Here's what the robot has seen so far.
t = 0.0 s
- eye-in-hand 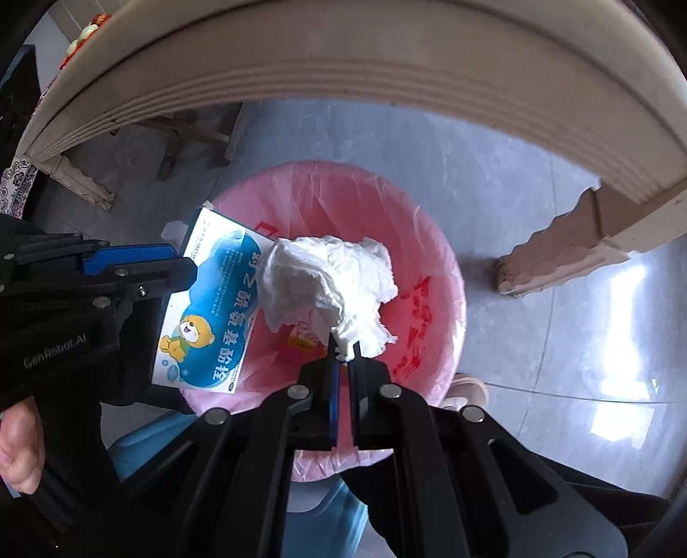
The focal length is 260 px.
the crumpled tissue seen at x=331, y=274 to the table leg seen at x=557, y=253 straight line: 12 in
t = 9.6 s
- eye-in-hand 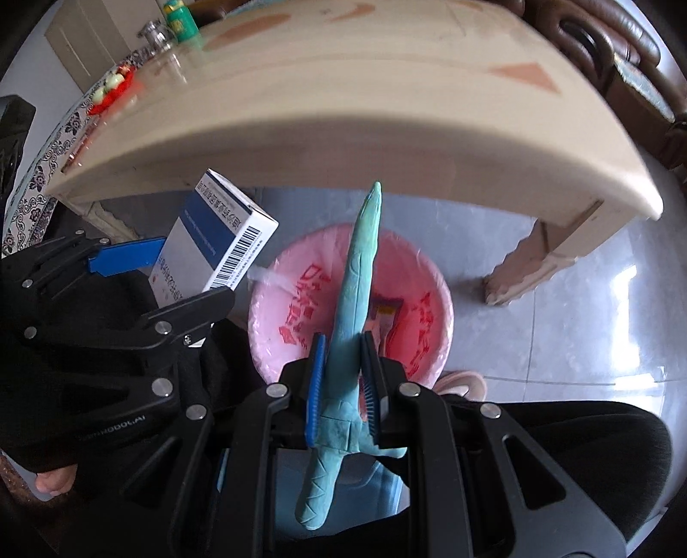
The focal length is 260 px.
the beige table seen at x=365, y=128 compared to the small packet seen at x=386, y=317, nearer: the beige table
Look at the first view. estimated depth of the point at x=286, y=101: 23 in
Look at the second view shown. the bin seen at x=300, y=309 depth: 17 in
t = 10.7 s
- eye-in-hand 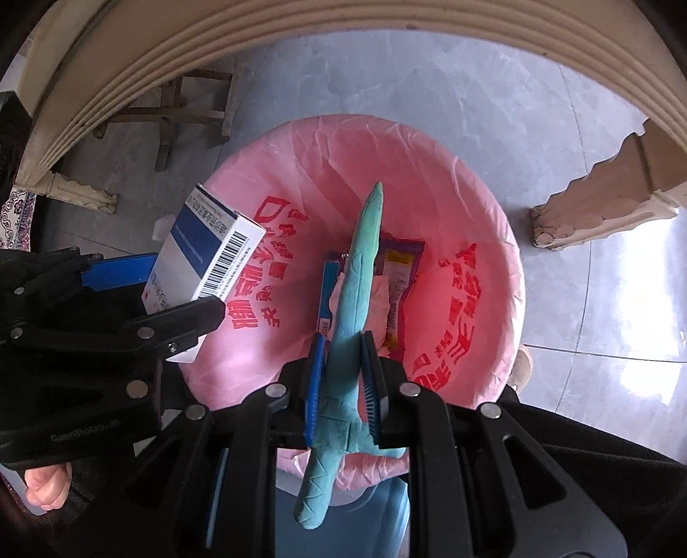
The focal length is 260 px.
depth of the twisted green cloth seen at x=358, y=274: 5 in
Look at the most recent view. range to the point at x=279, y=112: 19 in
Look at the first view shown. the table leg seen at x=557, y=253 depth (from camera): 9 in
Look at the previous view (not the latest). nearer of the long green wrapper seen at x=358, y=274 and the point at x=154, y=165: the long green wrapper seen at x=358, y=274
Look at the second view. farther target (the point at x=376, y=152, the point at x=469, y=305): the point at x=469, y=305
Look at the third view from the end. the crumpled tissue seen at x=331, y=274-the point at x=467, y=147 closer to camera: the crumpled tissue seen at x=331, y=274
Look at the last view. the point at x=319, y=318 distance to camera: 13 in
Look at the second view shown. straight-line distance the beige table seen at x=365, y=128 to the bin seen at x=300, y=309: 12 in
